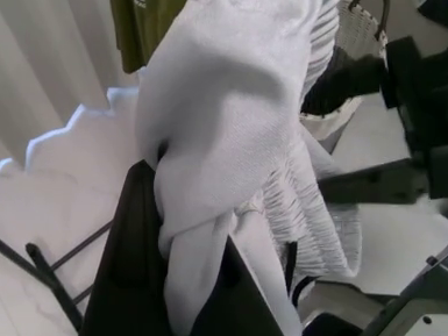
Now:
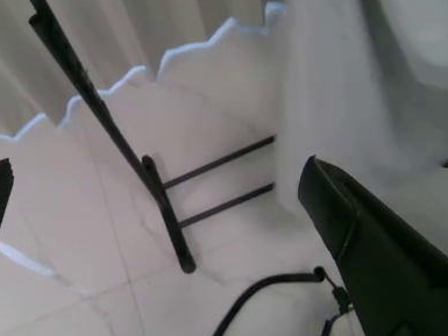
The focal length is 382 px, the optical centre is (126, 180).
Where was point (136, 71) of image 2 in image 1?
[4, 164]
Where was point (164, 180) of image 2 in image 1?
[51, 263]
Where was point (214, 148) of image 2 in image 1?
[90, 222]
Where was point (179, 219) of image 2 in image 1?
[72, 296]
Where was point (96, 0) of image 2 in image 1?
out of view
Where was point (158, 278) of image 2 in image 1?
out of view
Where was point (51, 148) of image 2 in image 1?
out of view
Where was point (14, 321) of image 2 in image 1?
out of view
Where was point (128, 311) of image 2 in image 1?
out of view
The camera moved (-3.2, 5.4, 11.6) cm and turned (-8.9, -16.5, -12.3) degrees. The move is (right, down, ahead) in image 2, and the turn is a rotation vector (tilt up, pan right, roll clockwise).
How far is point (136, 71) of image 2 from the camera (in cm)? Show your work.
Match in image 1: (4, 164)
Lens distortion: small
With the camera's turn undone = (4, 164) rotated by (8.9, 16.5, 12.3) degrees = (128, 92)
Disparity in y = 92 - 71 = 21 px
Pixels from centre = 92 - 180 = -88 px
Depth = (focal length · move down - pixels from centre · move ahead) / disparity = (382 · 5.4 - (-88) · 11.6) / 21 = (2062.8 - (-1020.8)) / 21 = 3083.6 / 21 = 146.8 cm
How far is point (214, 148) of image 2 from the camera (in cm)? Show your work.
Match in image 1: (90, 222)
Lens distortion: small
With the camera's turn undone = (90, 222) rotated by (8.9, 16.5, 12.3) degrees = (199, 166)
Disparity in y = 166 - 148 = 18 px
Pixels from centre = 166 - 180 = -14 px
Depth = (focal length · move down - pixels from centre · move ahead) / disparity = (382 · 5.4 - (-14) · 11.6) / 18 = (2062.8 - (-162.4)) / 18 = 2225.2 / 18 = 123.6 cm
